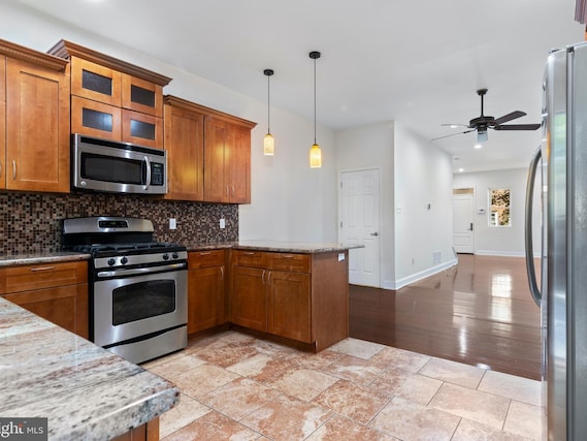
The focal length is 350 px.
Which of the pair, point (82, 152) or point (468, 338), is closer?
point (82, 152)

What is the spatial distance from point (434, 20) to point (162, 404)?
3321mm

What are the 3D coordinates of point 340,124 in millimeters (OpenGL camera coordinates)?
(813, 1631, -5938)

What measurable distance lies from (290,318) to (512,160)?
28.7 feet

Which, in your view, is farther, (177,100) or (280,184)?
(280,184)

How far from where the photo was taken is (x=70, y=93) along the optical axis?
8.84ft

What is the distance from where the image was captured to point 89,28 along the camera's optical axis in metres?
3.09

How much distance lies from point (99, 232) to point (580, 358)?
3.19m

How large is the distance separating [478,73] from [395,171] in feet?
6.70

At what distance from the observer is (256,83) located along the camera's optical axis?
420 cm

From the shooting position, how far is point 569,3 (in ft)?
8.50

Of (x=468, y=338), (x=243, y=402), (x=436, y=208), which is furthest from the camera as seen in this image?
(x=436, y=208)

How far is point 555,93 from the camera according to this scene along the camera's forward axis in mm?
1085

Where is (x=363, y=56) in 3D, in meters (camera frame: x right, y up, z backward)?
(0.71, 1.65, -3.50)

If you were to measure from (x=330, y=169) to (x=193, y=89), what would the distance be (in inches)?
115

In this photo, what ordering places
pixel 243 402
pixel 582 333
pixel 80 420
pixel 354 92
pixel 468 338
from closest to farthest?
1. pixel 80 420
2. pixel 582 333
3. pixel 243 402
4. pixel 468 338
5. pixel 354 92

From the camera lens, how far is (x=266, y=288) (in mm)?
3279

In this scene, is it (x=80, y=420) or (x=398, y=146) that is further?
(x=398, y=146)

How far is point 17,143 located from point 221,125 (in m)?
1.81

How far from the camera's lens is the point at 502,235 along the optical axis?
10.5 metres

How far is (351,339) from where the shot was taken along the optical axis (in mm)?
3341

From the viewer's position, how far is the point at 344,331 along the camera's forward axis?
11.0 ft

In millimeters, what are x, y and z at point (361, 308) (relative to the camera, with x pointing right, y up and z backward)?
(885, -1134, -4505)
